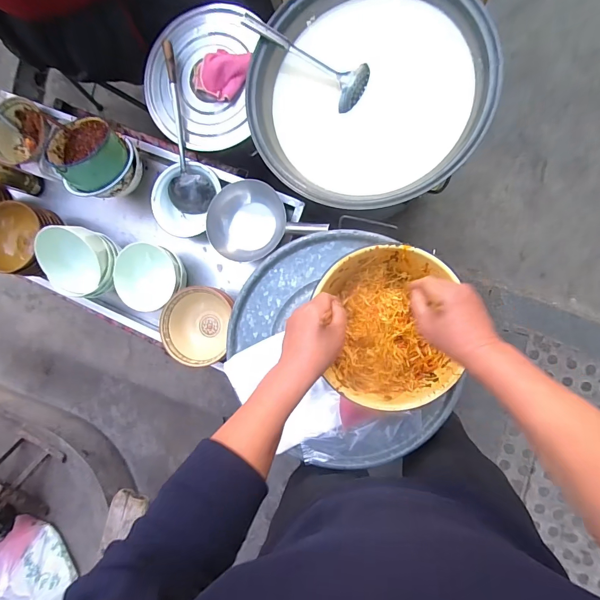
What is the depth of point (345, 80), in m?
0.76
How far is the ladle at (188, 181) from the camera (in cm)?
93.8
